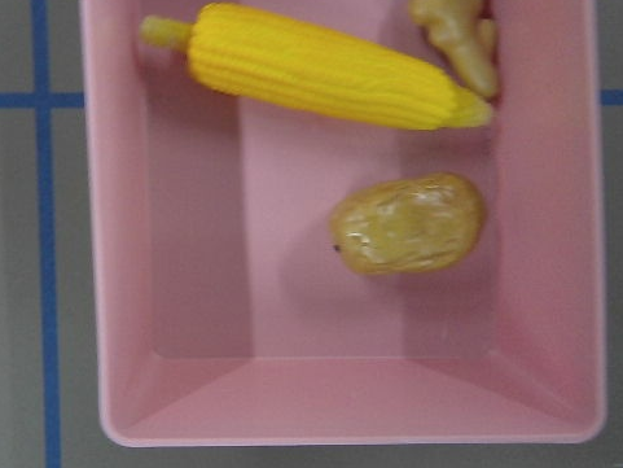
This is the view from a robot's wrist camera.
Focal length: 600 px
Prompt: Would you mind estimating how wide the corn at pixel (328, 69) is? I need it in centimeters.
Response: 4.8

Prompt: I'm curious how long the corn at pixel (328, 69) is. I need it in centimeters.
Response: 21.4

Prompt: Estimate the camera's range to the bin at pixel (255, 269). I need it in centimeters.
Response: 38.5

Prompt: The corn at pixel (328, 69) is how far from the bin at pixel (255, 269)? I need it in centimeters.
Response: 13.5

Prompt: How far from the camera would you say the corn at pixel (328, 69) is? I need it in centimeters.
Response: 32.9

